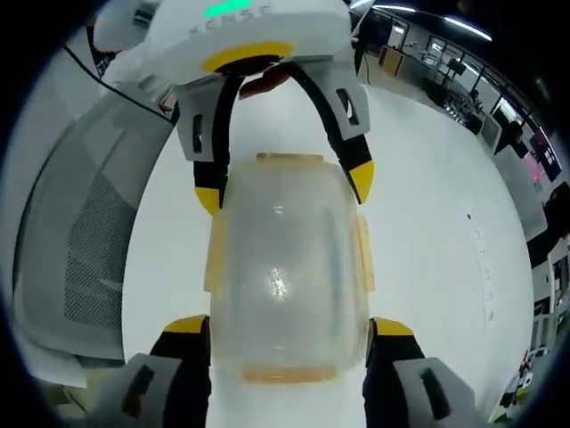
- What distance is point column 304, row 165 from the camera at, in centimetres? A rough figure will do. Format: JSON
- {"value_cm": 19}
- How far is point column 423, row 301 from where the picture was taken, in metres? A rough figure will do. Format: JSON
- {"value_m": 0.18}
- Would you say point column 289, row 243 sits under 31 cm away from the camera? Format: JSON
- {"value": true}
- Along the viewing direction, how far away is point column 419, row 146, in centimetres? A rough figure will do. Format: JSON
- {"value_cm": 31}
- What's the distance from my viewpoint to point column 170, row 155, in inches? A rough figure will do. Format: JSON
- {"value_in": 10}
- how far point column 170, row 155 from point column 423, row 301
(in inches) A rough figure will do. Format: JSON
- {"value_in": 17}
